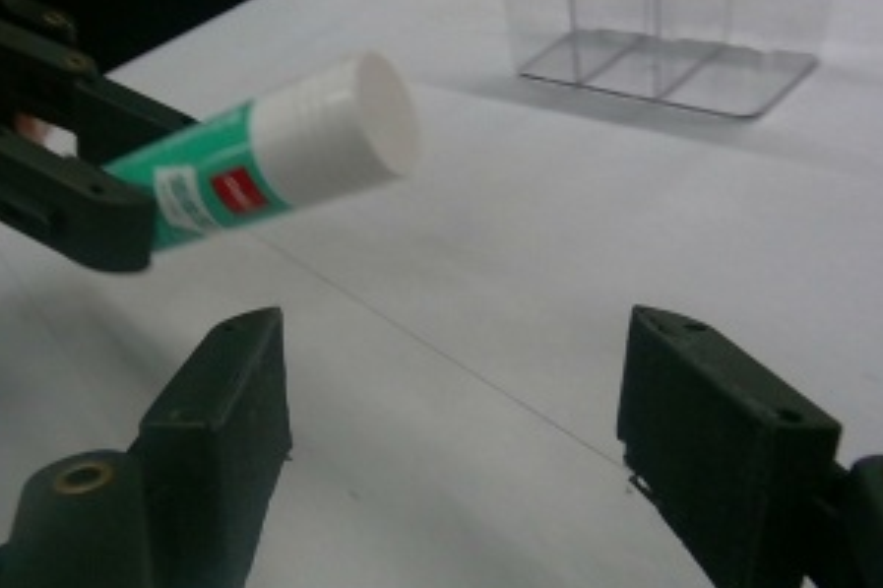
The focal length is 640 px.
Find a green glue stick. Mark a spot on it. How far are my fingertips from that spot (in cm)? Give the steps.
Where the fingertips would meet: pixel (448, 356), depth ~ 11.2 cm
Green glue stick: pixel (323, 137), depth ~ 12.9 cm
Ahead = object depth - fingertip depth = 12.9 - 11.2 = 1.7 cm
Right of the fingertips ~ -2.4 cm
Down from the fingertips ~ -4.3 cm
Total distance = sqrt(ahead**2 + right**2 + down**2) = sqrt(1.7**2 + (-2.4)**2 + (-4.3)**2) = 5.2 cm
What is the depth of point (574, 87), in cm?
31.2
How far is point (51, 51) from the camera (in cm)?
17.1
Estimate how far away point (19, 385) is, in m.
0.26
